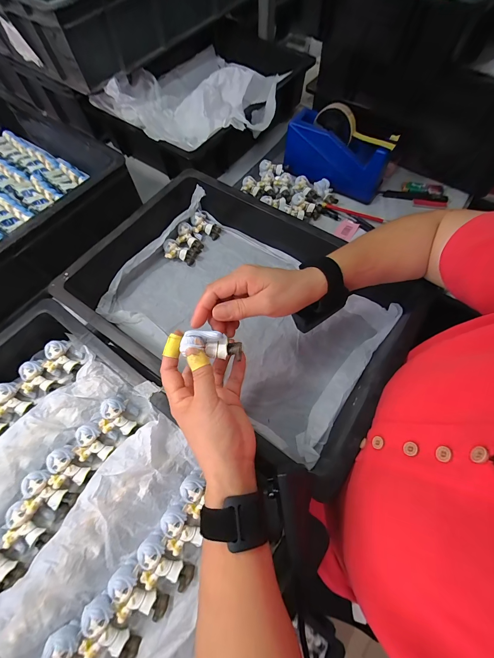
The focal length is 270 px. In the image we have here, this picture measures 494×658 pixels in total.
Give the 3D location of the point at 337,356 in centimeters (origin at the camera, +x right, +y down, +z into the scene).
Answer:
(13.8, 4.2, 41.3)

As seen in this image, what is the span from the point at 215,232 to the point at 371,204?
0.30m

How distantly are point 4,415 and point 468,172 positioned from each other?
3.036ft

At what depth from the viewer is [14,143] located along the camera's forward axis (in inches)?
22.46

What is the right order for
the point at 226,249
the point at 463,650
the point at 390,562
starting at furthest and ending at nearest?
1. the point at 226,249
2. the point at 390,562
3. the point at 463,650

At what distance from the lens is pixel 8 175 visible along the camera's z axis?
534 mm

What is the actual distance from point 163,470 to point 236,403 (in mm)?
126

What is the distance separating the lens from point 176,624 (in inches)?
10.40

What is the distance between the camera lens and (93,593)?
28.1 centimetres

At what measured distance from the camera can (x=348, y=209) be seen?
0.52m

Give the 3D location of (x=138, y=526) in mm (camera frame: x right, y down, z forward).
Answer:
(-120, 219, 301)

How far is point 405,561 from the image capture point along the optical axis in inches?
7.56

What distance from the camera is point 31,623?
259mm

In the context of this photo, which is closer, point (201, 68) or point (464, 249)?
point (464, 249)

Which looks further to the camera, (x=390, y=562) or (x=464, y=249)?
(x=464, y=249)

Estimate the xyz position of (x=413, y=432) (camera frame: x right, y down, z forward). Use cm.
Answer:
(14.2, 8.8, 23.2)

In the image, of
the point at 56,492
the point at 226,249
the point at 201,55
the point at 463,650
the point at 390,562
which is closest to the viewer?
the point at 463,650

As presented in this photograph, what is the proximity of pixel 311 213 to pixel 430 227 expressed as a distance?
24.5 centimetres

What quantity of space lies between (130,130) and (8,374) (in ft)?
1.64

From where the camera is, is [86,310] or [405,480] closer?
[405,480]

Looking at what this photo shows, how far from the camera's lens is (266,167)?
56.0 centimetres

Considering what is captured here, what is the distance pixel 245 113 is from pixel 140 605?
0.74 meters

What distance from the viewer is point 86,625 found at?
0.26 meters
